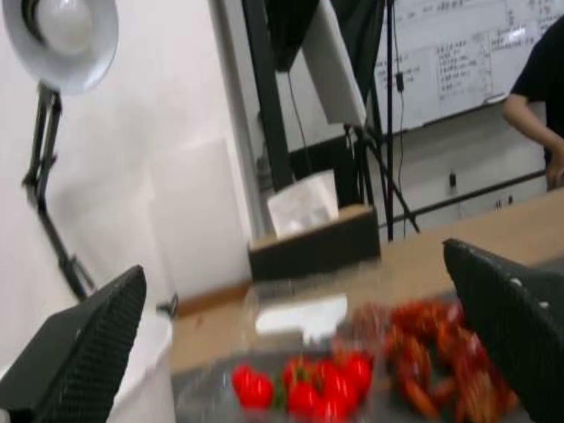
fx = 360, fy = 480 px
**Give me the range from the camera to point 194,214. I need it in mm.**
653

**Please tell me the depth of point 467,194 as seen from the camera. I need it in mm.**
2883

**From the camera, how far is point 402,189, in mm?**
2844

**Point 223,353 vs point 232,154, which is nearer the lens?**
point 223,353

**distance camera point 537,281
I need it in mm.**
89

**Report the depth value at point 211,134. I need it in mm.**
685

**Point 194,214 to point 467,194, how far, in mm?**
2745

